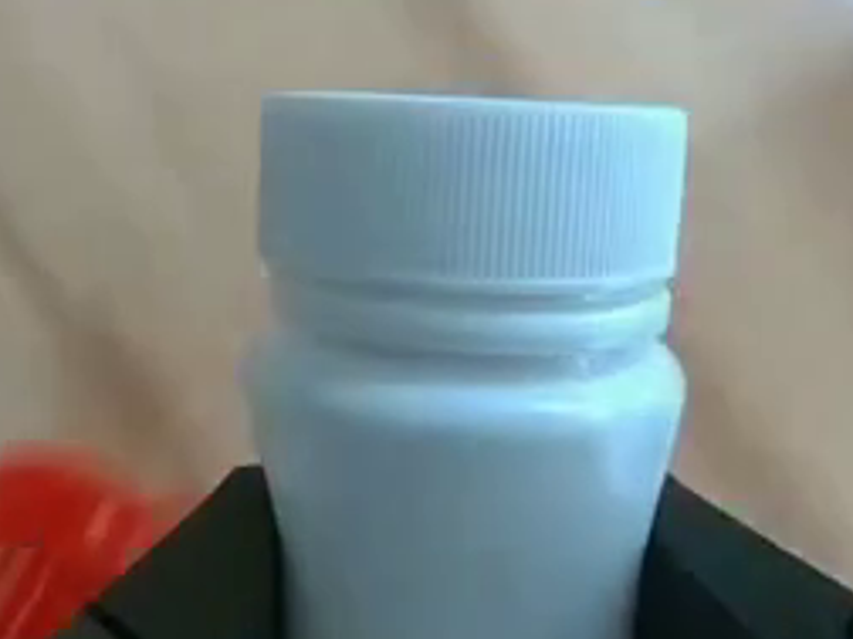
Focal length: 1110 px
[request] How much is the width of the cap (inches)? Leave out the unit.
[reply] 0.5
[request] Estimate how far the cap located at (431, 191) lies from the bottle located at (462, 376) in the physical scene. Measure in inches. Leave out the unit.
[reply] 0.5
[request] longest dimension the cap
Measure in inches. Leave out the unit.
[reply] 1.2
